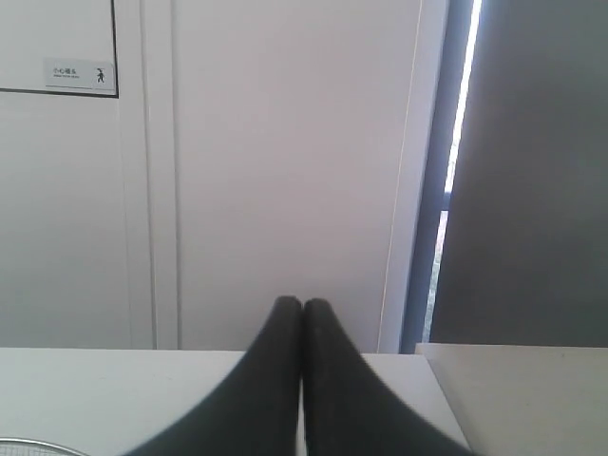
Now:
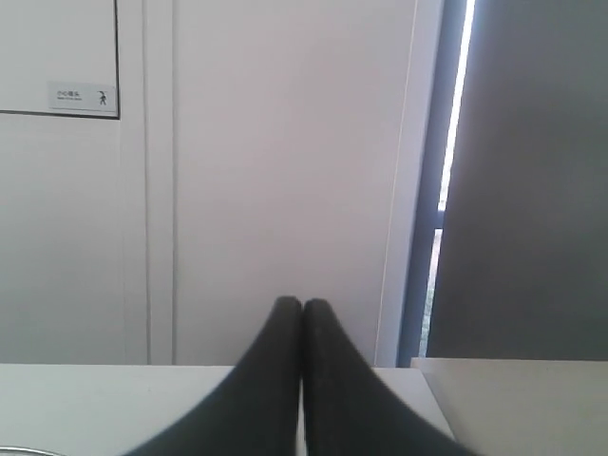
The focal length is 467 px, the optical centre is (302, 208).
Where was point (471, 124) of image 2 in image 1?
[481, 105]
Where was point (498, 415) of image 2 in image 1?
[503, 404]
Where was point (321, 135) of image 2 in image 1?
[326, 115]
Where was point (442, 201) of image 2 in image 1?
[448, 184]
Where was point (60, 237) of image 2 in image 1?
[60, 219]
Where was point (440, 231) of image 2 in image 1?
[446, 213]
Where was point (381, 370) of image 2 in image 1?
[383, 358]
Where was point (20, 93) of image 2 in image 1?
[16, 71]
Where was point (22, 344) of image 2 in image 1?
[25, 325]
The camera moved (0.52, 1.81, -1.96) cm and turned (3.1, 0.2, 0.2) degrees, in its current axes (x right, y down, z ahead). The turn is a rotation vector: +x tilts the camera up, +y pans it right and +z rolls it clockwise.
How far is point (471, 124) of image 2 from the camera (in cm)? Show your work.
Same point in image 1: (481, 105)
Lens distortion: small
With the camera's turn undone = (481, 105) rotated by (-3.1, -0.2, -0.2) degrees = (477, 131)
Parallax in y = 131 − 124 = 7 px, too small to triangulate
Depth by eye ≈ 106.9 cm
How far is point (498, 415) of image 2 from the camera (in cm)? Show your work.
Same point in image 1: (503, 404)
Lens distortion: small
With the camera's turn undone = (503, 404) rotated by (-3.1, -0.2, -0.2) degrees = (507, 433)
Parallax in y = 433 − 415 = 18 px
Pixels from centre = 433 − 208 = 225 px
Depth = (focal length × move down − pixels from centre × move ahead) / parallax = (467 × 1.81 − 225 × (-1.96)) / 18 = (845.27 − (-441)) / 18 = 1286.27 / 18 = 71.5 cm
